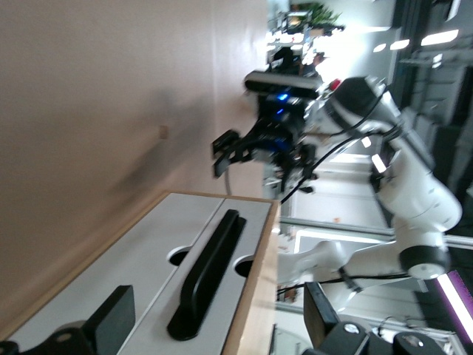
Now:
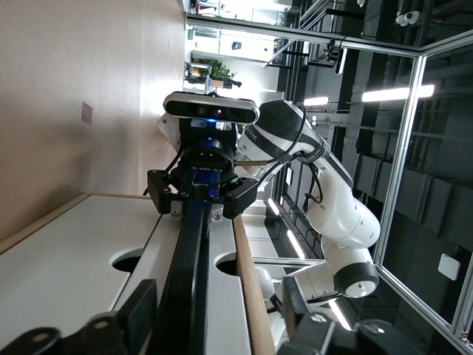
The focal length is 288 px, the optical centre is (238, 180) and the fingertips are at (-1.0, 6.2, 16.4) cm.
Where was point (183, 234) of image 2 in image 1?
[213, 238]
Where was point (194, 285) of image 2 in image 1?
[197, 287]
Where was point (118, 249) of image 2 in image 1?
[175, 246]
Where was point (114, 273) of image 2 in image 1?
[167, 267]
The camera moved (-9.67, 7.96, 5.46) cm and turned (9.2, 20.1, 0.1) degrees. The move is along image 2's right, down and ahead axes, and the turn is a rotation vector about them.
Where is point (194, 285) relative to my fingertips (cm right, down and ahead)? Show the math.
In image 1: (197, 287)
Lens distortion: small
Without the rotation = (197, 287) rotated by (-9.2, -20.1, -0.1) degrees = (75, 363)
Shift in x = 75 - 194 = -119 px
Pixels from centre = 75 - 238 = -163 px
Depth = (focal length * move right - pixels from centre * move ahead) / shift = (288 * (-9.67) - (-163) * 5.46) / (-119) = (-2784.96 - (-889.98)) / (-119) = -1894.98 / (-119) = 15.9 cm
Right of the camera = (x - centre x) * depth / focal length = (194 - 238) * 15.9 / 288 = -2.4 cm
Down from the camera = (y - centre y) * depth / focal length = (285 - 180) * 15.9 / 288 = 5.8 cm
From the fingertips = (right, down, depth) - fingertips = (-2.4, 5.8, 15.9) - (-1.0, 6.2, 16.4) = (-1.4, -0.4, -0.5) cm
Between the fingers? yes
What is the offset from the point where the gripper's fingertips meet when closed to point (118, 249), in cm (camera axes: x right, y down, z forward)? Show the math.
In image 1: (175, 246)
Lens distortion: small
Without the rotation = (175, 246) rotated by (-9.2, -20.1, -0.1) degrees = (47, 313)
Shift in x = 47 - 118 = -71 px
Pixels from centre = 47 - 238 = -191 px
Depth = (focal length * move right - pixels from centre * move ahead) / shift = (288 * (-9.67) - (-191) * 5.46) / (-71) = (-2784.96 - (-1042.86)) / (-71) = -1742.1 / (-71) = 24.5 cm
Right of the camera = (x - centre x) * depth / focal length = (118 - 238) * 24.5 / 288 = -10.2 cm
Down from the camera = (y - centre y) * depth / focal length = (249 - 180) * 24.5 / 288 = 5.9 cm
From the fingertips = (right, down, depth) - fingertips = (-10.2, 5.9, 24.5) - (-1.0, 6.2, 16.4) = (-9.2, -0.3, 8.1) cm
Between the fingers? no
